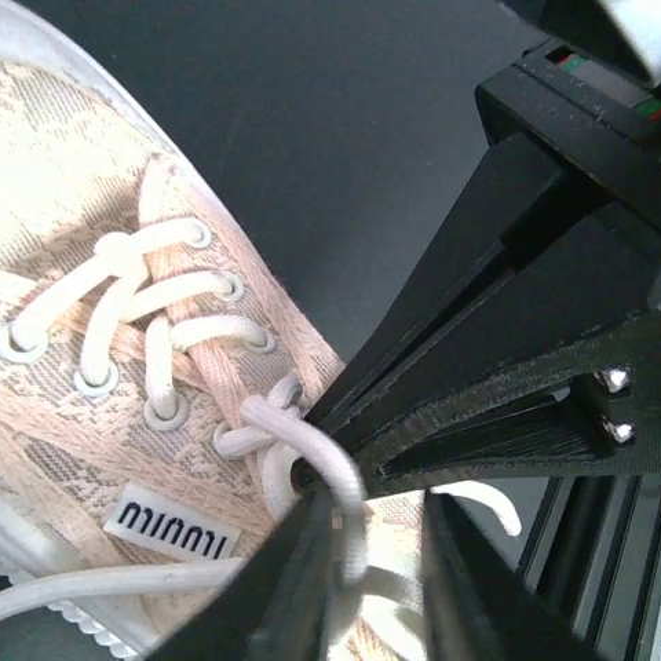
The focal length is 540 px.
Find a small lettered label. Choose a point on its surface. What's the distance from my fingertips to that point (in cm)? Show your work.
Where the fingertips would meet: at (376, 521), depth ~ 9.6 cm
Small lettered label: at (172, 526), depth ~ 10.6 cm
Forward = object depth - fingertip depth = 10.6 - 9.6 = 1.0 cm
Right of the fingertips ~ -4.0 cm
Down from the fingertips ~ 0.5 cm
Total distance = sqrt(forward**2 + right**2 + down**2) = sqrt(1.0**2 + (-4.0)**2 + 0.5**2) = 4.2 cm
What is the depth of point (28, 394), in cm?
10.6
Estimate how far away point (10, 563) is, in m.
0.110
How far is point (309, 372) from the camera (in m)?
0.134
